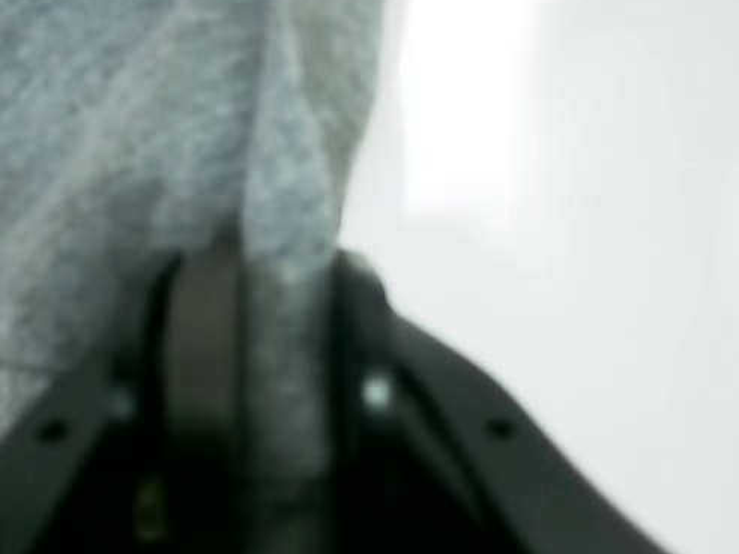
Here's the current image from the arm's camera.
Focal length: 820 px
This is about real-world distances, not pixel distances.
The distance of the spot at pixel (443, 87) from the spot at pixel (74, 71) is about seven centimetres.
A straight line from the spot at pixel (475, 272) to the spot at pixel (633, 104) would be four centimetres long.
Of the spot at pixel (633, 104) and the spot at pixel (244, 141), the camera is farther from the spot at pixel (633, 104).
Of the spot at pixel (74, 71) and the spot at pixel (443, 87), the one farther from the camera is the spot at pixel (443, 87).
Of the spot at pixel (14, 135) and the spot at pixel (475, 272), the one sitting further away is the spot at pixel (475, 272).
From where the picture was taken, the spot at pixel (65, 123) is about thirteen centimetres away.
